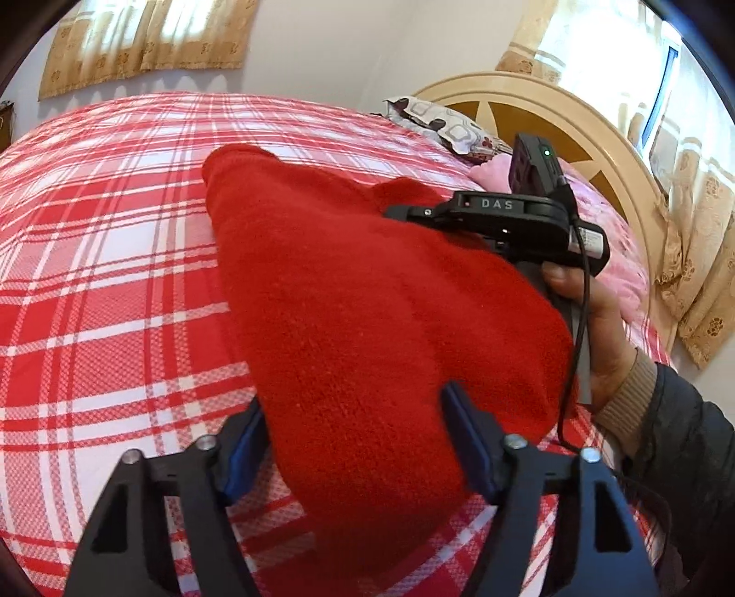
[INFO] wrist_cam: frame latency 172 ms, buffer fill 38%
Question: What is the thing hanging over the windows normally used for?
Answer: Blocking light and giving privacy

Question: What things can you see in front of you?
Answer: Red fabric item, bed, pillows, curtains, handheld gripper, person's hand

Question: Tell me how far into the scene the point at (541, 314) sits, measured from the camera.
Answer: Depth: 14.7 cm.

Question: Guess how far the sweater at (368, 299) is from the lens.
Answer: I'd say 11.5 cm.

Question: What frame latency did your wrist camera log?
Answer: The wrist camera logged a frame latency of 172 ms.

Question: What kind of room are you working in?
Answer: A bedroom

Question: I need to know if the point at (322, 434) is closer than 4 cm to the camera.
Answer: No.

